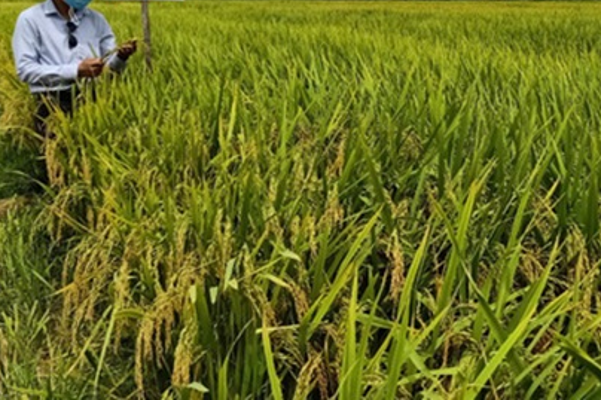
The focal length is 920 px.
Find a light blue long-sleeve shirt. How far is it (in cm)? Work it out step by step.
Location: (54, 48)
Edges: (14, 54), (113, 37)
Apparent size = sqrt((113 - 14)^2 + (54 - 37)^2) = 100 px
True size: about 53.0 cm
Depth = focal length * true size / apparent size = 920 * 53.0 / 100 = 487.6 cm
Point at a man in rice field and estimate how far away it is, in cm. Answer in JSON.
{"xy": [64, 37], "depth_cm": 488.3}
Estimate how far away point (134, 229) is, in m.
3.135
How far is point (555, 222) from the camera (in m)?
3.209
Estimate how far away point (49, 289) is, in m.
3.927
